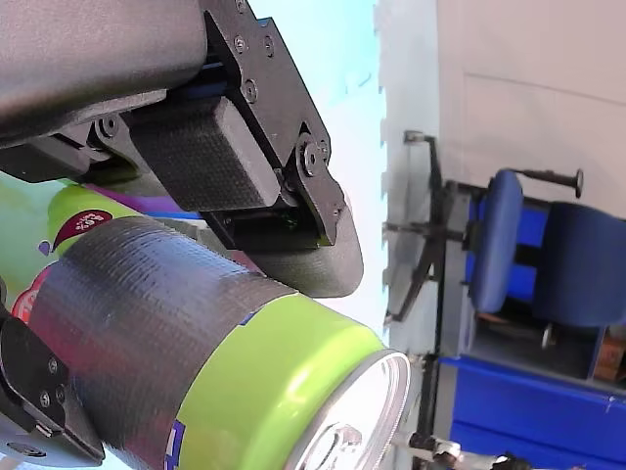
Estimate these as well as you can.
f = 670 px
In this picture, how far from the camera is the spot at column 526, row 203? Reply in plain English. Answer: Roughly 7.6 feet.
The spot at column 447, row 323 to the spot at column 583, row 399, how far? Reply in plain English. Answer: Close to 2.4 feet.
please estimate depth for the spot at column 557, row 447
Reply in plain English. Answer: I'd say 8.7 feet.
